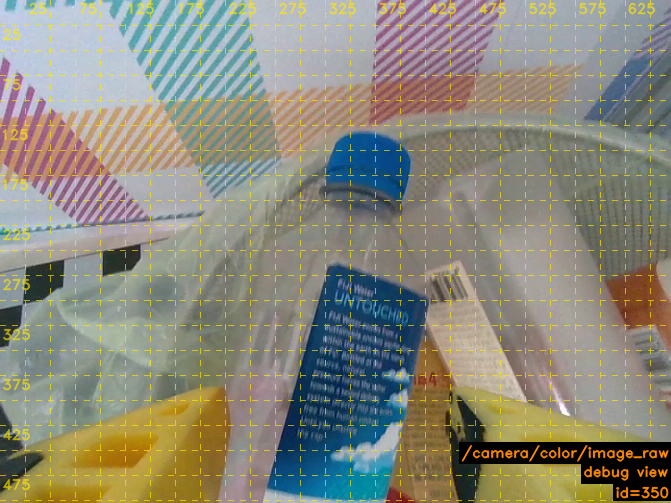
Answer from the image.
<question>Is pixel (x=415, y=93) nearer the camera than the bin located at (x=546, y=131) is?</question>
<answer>No.</answer>
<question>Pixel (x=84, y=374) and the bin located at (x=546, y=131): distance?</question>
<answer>As the crow flies, pixel (x=84, y=374) to the bin located at (x=546, y=131) is 20.4 cm.</answer>
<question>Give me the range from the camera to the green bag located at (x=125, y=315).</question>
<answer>By my estimate, the green bag located at (x=125, y=315) is 14.3 cm from the camera.</answer>
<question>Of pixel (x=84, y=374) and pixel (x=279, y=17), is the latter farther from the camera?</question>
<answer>Yes.</answer>
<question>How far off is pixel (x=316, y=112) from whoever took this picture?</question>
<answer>The distance between the lens and pixel (x=316, y=112) is 36.3 cm.</answer>
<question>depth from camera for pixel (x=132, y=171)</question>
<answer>Pixel (x=132, y=171) has a depth from the camera of 41.6 cm.</answer>
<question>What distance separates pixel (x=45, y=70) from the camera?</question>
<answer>The camera sees pixel (x=45, y=70) at a depth of 29.9 cm.</answer>
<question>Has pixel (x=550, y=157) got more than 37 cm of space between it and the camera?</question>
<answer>No.</answer>
